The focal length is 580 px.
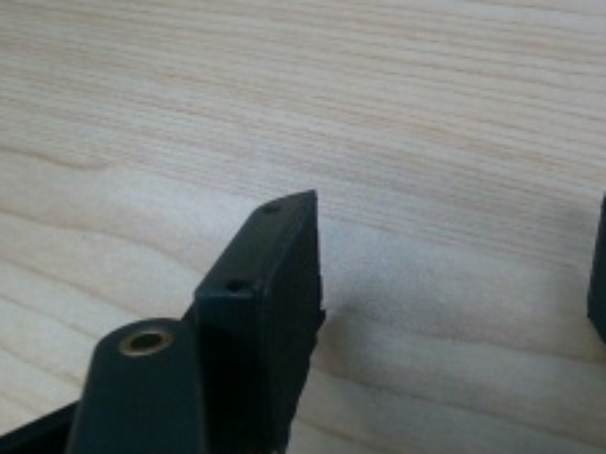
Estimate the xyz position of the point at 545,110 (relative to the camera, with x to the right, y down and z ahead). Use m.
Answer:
(0.055, -0.027, 0.125)

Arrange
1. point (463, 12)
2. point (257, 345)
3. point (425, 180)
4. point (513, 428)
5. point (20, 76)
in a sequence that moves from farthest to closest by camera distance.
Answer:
point (20, 76)
point (463, 12)
point (425, 180)
point (513, 428)
point (257, 345)

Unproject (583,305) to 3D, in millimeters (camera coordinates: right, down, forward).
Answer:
(52, 15, 102)

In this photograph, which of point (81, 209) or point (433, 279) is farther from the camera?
point (81, 209)

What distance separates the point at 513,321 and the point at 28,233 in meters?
0.107

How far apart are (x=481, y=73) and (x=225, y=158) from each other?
0.064 m

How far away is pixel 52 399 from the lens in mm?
119

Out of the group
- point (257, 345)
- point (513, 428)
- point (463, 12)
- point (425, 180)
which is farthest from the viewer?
point (463, 12)

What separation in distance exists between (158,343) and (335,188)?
67 millimetres

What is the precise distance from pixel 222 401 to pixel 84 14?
5.63 inches

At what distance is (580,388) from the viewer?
0.095 m

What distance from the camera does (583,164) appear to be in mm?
116

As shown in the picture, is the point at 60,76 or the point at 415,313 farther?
the point at 60,76

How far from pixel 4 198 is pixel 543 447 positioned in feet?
0.425

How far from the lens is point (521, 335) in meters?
0.102

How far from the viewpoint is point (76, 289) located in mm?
130

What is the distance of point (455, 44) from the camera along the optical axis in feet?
0.464

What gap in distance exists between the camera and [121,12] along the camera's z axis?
0.175m

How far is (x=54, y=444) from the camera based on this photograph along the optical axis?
7.0 cm

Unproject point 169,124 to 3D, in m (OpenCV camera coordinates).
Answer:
(-0.032, -0.025, 0.148)

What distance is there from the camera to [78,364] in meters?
0.121

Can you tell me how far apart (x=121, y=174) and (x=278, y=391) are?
0.085 m

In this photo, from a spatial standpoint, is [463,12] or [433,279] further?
[463,12]
